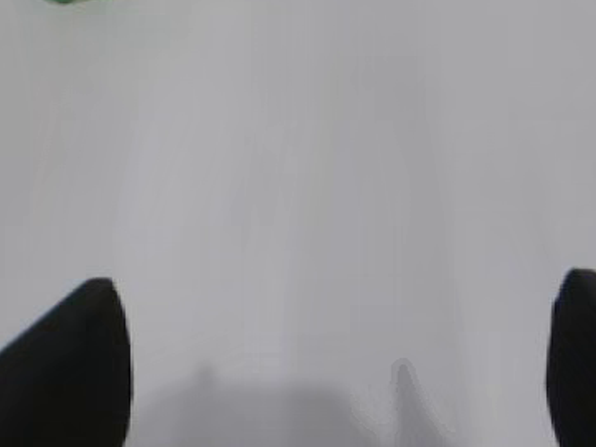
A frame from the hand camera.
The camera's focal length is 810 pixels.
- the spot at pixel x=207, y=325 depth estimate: 270 mm
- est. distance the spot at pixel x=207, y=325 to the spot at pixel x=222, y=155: 68 mm
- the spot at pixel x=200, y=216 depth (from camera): 291 mm
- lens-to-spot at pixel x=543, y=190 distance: 294 mm
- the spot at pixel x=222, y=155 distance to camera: 304 mm
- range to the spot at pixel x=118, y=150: 306 mm
